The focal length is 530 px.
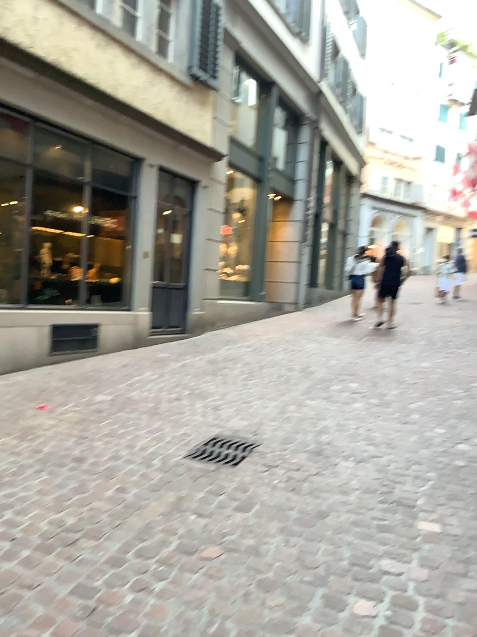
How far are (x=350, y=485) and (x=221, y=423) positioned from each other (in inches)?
50.9

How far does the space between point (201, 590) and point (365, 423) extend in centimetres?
237

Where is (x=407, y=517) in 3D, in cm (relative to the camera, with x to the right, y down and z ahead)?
(85, 102, 264)

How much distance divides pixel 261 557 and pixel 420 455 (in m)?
1.66

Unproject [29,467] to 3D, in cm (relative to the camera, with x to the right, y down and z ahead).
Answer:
(-120, 90, 306)

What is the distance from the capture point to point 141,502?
8.91 ft

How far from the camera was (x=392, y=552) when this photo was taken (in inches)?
91.1

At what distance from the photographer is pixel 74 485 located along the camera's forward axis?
288cm

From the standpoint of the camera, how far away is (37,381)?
491 centimetres

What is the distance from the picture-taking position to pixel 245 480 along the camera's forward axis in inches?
119

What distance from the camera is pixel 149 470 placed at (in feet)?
10.2

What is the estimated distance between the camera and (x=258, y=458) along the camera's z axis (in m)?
3.35

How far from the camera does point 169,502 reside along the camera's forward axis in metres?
2.72

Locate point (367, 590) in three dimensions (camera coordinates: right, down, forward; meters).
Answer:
(0.50, 1.08, 2.05)

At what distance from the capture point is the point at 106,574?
6.94ft
